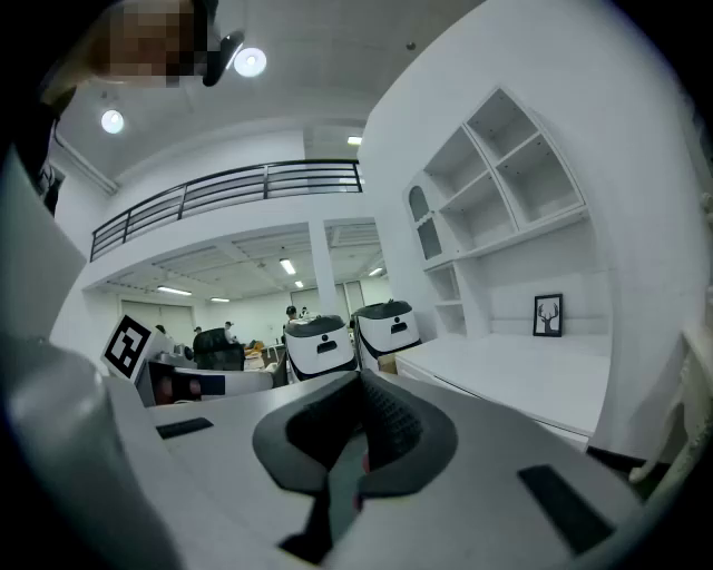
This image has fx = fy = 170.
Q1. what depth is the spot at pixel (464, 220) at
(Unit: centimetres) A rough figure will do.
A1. It's 103 cm away.

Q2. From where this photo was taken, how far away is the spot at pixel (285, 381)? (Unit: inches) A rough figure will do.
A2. Roughly 52 in from the viewpoint.

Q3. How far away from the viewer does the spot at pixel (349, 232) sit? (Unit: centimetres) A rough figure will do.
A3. The spot at pixel (349, 232) sits about 344 cm away.

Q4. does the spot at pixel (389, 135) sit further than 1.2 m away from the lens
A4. Yes

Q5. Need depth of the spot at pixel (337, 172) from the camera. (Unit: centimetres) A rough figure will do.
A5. I'd estimate 286 cm.

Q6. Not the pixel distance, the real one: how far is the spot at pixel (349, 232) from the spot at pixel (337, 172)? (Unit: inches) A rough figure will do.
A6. approx 48 in

